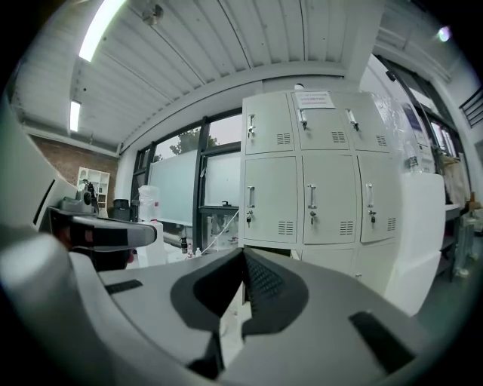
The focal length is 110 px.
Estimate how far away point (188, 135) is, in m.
1.911
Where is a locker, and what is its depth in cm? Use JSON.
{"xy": [270, 179], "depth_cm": 55.6}
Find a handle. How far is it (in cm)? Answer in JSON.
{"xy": [311, 187], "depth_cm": 48.4}
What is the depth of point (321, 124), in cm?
48.5
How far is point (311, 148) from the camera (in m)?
0.498
